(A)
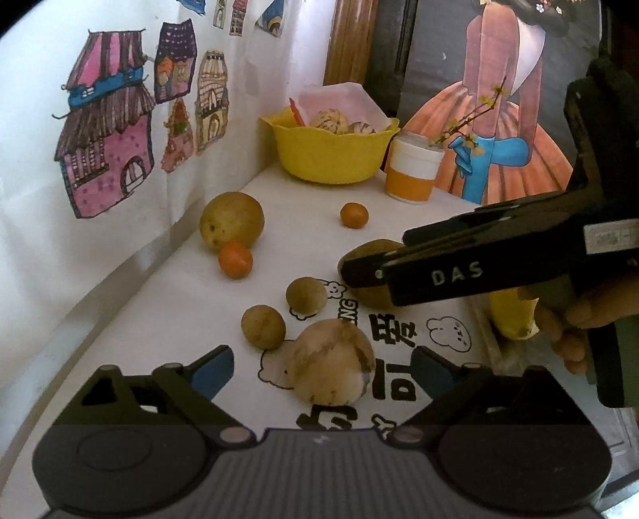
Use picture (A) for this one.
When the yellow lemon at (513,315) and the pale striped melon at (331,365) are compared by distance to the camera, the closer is the pale striped melon.
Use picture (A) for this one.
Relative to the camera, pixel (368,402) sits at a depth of 160 millimeters.
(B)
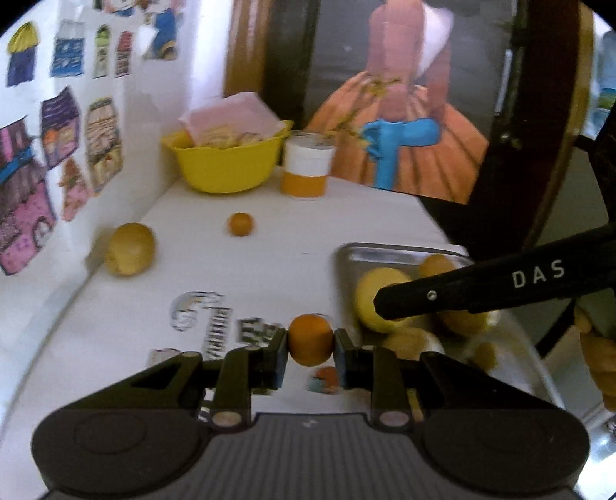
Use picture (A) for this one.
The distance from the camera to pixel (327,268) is 265 millimeters.
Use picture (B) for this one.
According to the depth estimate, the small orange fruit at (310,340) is 141 millimeters from the camera.
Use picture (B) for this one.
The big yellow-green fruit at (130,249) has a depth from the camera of 243 millimeters.
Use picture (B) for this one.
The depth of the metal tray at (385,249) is 351 millimeters.
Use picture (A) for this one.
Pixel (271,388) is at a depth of 159 millimeters.
